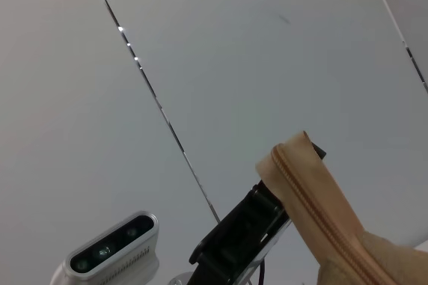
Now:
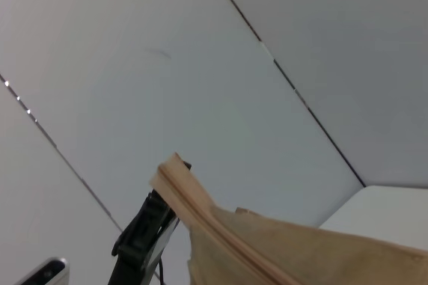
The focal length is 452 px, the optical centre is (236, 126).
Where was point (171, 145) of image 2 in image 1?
[273, 121]
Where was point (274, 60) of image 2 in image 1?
[407, 47]
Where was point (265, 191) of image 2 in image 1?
[367, 192]
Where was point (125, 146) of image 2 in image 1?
[225, 113]
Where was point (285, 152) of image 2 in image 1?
[398, 153]
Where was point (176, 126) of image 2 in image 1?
[281, 102]
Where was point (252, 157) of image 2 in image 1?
[359, 151]
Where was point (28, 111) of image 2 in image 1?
[136, 59]
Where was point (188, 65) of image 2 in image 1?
[307, 36]
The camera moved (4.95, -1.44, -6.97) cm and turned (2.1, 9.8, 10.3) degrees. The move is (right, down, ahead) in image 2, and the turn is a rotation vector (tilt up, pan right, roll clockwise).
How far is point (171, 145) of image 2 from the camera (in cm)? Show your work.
Match in image 1: (273, 121)
Lens distortion: small
With the camera's turn undone = (273, 121) rotated by (-2.1, -9.8, -10.3) degrees = (196, 138)
Shift in x = 196 - 171 = 25 px
Pixels from centre = 196 - 236 = -40 px
Depth = (focal length * move right - pixels from centre * move ahead) / shift = (452 * 4.95 - (-40) * (-6.97)) / 25 = (2237.4 - 278.8) / 25 = 1958.6 / 25 = 78.3 cm
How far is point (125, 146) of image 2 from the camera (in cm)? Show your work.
Match in image 1: (225, 113)
Lens distortion: small
With the camera's turn undone = (225, 113) rotated by (-2.1, -9.8, -10.3) degrees = (146, 139)
Shift in x = 146 - 125 = 21 px
Pixels from centre = 146 - 236 = -90 px
Depth = (focal length * move right - pixels from centre * move ahead) / shift = (452 * 4.95 - (-90) * (-6.97)) / 21 = (2237.4 - 627.3) / 21 = 1610.1 / 21 = 76.7 cm
